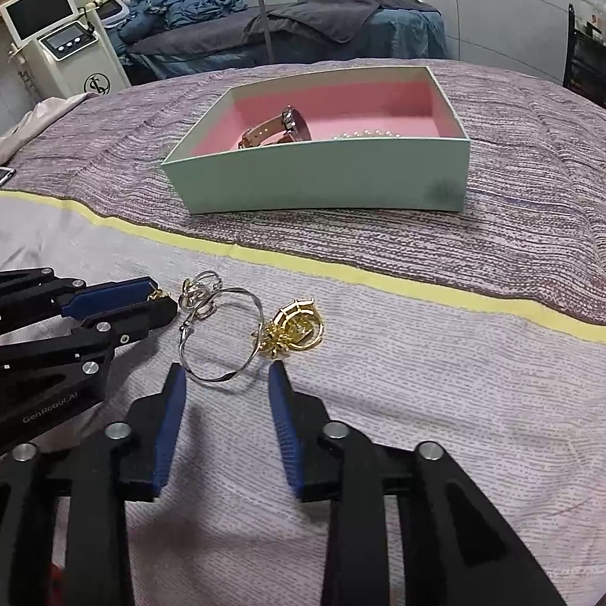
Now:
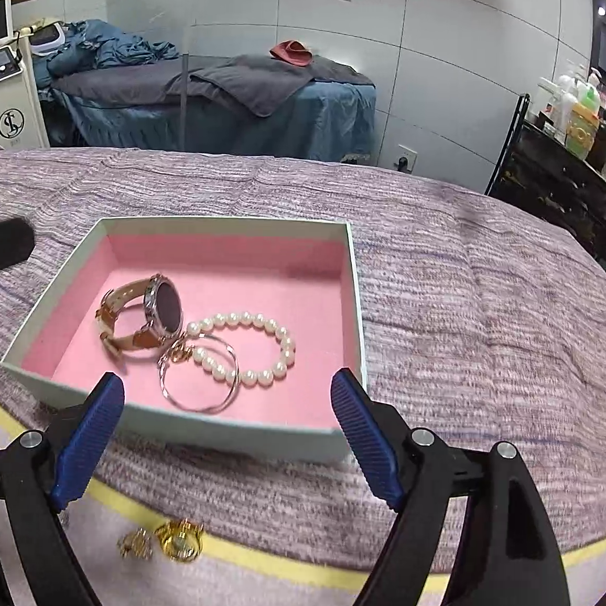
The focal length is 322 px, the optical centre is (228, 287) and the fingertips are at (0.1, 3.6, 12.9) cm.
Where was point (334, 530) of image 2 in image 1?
[472, 260]
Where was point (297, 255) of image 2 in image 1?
[393, 96]
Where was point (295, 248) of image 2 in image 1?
[391, 90]
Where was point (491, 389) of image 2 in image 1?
[571, 185]
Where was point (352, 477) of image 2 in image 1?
[474, 224]
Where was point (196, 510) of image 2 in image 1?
[348, 250]
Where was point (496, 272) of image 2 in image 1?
[559, 119]
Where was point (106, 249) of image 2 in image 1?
[235, 114]
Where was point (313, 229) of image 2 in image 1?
[403, 73]
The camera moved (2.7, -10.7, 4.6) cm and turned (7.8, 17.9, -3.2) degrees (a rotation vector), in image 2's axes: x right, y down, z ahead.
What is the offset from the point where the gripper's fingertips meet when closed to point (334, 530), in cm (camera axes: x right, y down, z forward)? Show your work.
In image 1: (472, 260)
Lens distortion: too large to triangulate
Depth: about 11.8 cm
Right of the camera: about 5.2 cm
Down from the camera: about 11.9 cm
Offset = (right, down, depth) - fingertips = (5.2, 11.9, 11.8) - (0.1, 3.6, 12.9) = (5.1, 8.3, -1.1) cm
Between the fingers? no
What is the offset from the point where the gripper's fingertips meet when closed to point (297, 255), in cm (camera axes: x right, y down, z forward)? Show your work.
In image 1: (393, 96)
Lens distortion: too large to triangulate
Depth: about 23.2 cm
Right of the camera = (x - centre x) * depth / focal length = (297 - 228) * 23.2 / 322 = 5.0 cm
Down from the camera = (y - centre y) * depth / focal length = (255 - 287) * 23.2 / 322 = -2.3 cm
Offset = (right, down, depth) - fingertips = (5.0, -2.3, 23.2) - (0.1, 3.6, 12.9) = (4.9, -5.9, 10.3) cm
Between the fingers? no
